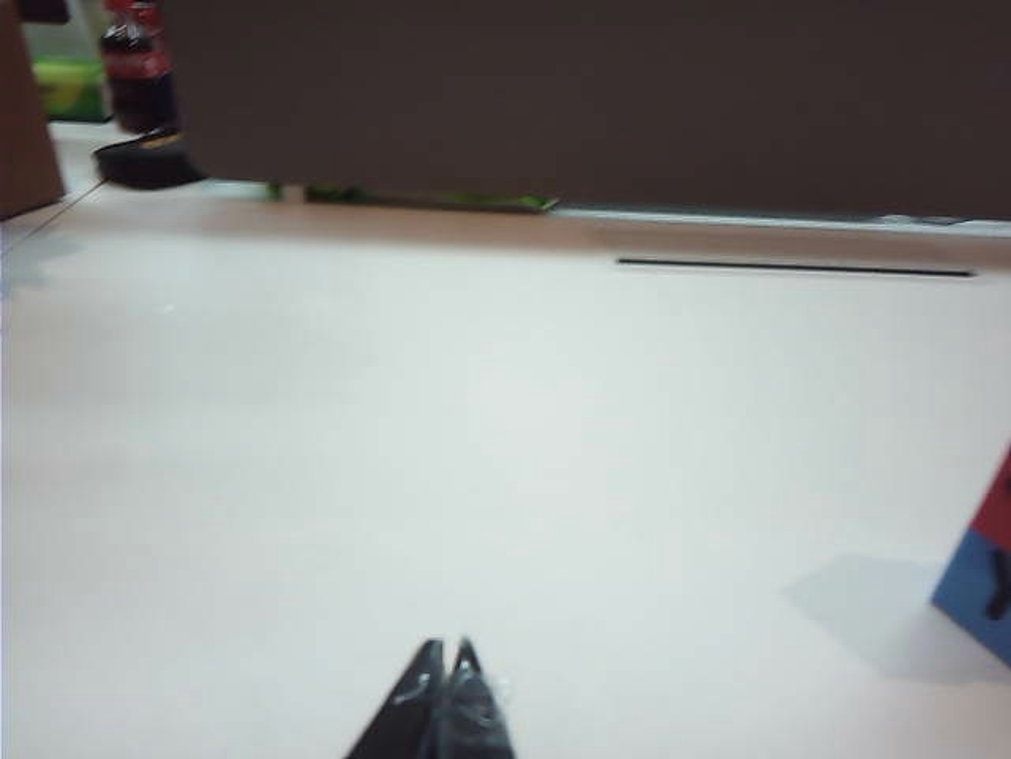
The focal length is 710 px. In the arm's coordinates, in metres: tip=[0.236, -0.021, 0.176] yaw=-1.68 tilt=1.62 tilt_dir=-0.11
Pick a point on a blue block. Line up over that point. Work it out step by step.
Blue block: pixel (983, 593)
Where the gripper would land: below the image
Offset right in the image ≈ 0.213 m
Offset up in the image ≈ 0.167 m
Image right, in the arm's axes = (cos(yaw), sin(yaw)) = (cos(-1.68), sin(-1.68)) = (-0.109, -0.994)
Image up, in the arm's axes = (-sin(yaw), cos(yaw)) = (0.994, -0.109)
Move = offset right × image right + offset up × image up = 0.213 × (-0.109, -0.994) + 0.167 × (0.994, -0.109) = (0.143, -0.230) m
New position = tip + move = (0.236, -0.021) + (0.143, -0.230) = (0.379, -0.251) m
Distance to move = √(0.143² + (-0.230)²) = 0.271 m
Lined up before moving (within 0.02 m)? 0.271 ≥ 0.02, so no
